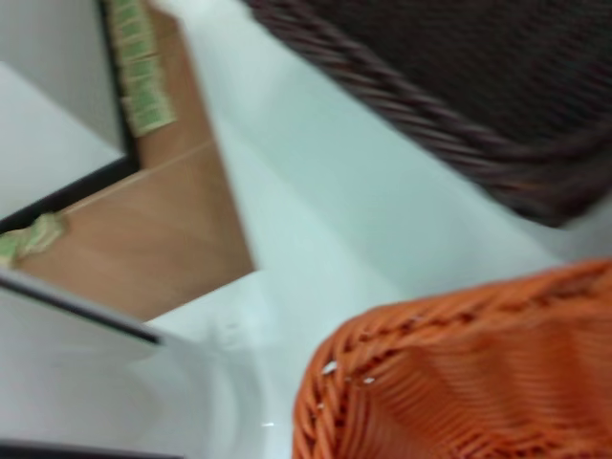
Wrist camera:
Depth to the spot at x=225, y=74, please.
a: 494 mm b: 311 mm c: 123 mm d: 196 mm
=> a
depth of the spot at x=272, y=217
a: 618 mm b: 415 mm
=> b
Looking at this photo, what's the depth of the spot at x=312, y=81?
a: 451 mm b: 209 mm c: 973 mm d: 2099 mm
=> a
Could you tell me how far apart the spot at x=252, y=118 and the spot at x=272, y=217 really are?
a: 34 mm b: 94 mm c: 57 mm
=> b
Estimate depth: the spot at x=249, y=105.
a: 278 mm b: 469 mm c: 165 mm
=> b
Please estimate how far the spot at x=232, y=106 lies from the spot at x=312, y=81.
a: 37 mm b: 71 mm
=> b
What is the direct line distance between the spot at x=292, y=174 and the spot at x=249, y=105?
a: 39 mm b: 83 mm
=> b
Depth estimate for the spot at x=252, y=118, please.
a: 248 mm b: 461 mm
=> b
